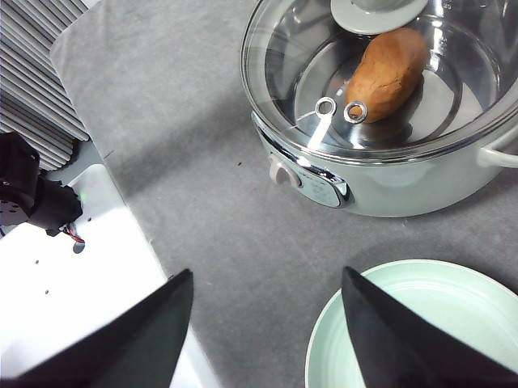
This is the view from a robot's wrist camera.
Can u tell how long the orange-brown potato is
3.3 inches
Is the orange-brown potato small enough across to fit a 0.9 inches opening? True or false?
false
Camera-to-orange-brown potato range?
12.5 inches
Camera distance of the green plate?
12.6 inches
